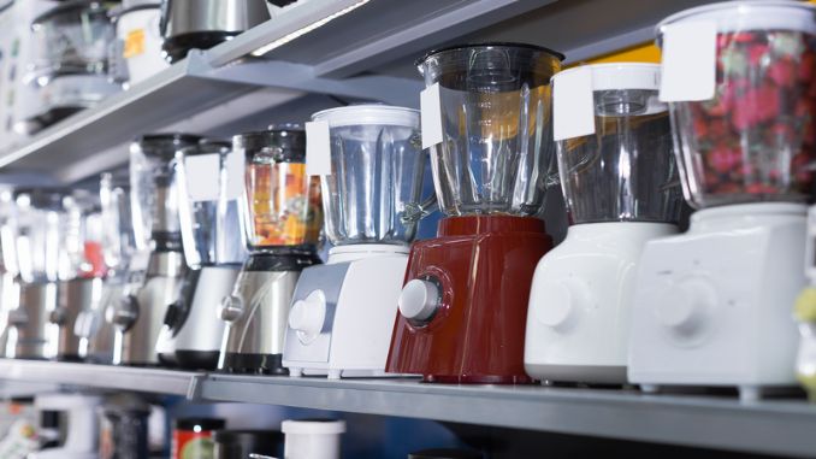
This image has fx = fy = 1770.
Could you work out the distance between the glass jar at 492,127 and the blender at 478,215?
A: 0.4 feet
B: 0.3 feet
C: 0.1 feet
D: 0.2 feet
A
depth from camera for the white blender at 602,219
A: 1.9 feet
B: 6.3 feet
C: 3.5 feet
B
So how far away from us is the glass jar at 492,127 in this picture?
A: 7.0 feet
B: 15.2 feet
A
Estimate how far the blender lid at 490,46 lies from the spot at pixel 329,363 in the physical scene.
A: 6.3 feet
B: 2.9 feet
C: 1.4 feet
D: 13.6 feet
C
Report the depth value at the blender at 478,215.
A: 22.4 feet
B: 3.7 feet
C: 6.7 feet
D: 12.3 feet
C
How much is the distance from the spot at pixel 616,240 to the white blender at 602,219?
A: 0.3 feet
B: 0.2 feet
A
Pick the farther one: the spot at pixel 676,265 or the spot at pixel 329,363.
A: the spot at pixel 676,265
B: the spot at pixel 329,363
B
